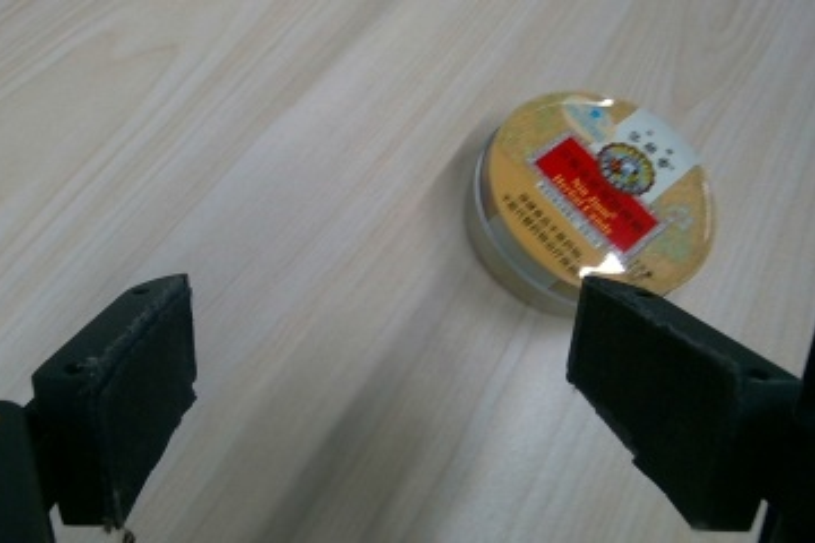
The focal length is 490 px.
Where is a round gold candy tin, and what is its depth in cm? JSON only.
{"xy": [592, 204], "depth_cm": 14.3}
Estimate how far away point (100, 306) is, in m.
0.143
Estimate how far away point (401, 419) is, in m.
0.141
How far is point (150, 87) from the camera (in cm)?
17.1
